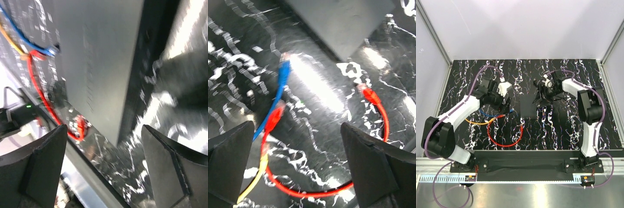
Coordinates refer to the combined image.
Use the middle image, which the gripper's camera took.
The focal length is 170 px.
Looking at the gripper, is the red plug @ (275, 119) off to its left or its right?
left
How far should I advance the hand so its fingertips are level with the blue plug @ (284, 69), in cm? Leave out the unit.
10.0
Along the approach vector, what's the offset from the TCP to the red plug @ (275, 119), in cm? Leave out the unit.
5.6
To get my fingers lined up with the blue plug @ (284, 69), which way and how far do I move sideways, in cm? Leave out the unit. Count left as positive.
1.8
